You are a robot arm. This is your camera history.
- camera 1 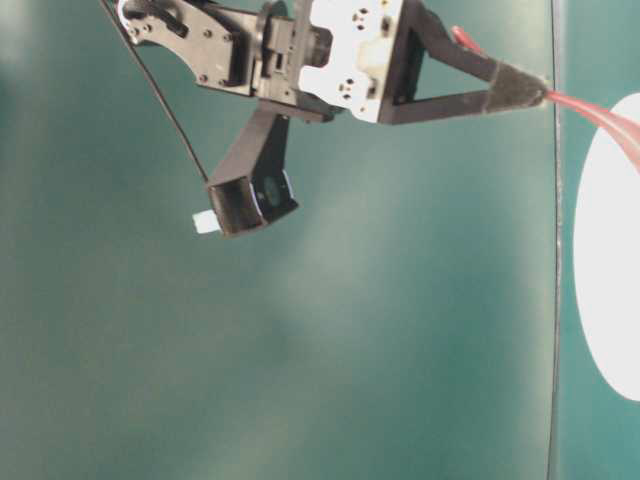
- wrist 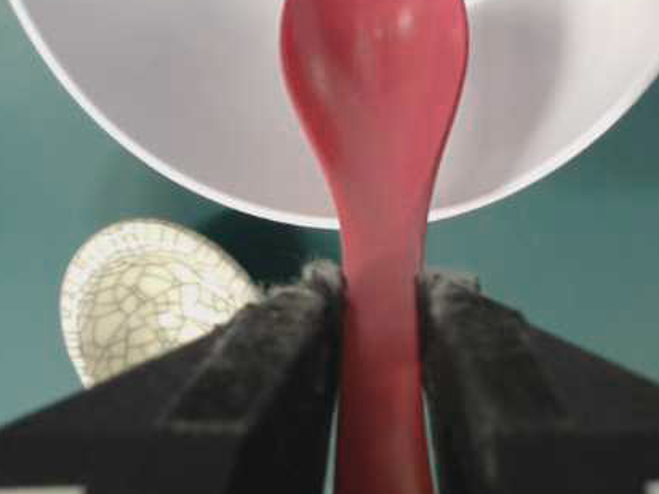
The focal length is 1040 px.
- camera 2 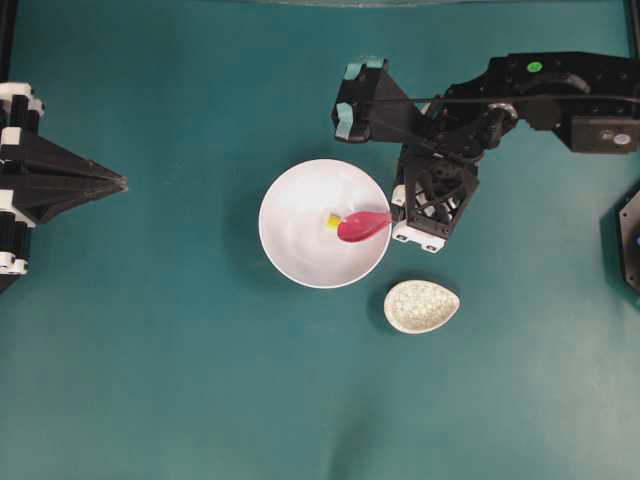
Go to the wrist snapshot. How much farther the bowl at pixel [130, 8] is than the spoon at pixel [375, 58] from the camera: 6.0 cm.
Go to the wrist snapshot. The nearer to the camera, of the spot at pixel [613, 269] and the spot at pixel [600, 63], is the spot at pixel [600, 63].
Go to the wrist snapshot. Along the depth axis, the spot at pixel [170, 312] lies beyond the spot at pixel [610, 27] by 10.1 cm.
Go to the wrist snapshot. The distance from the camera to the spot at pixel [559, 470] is 7.9 cm.
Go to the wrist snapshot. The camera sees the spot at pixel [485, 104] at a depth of 22.7 cm.
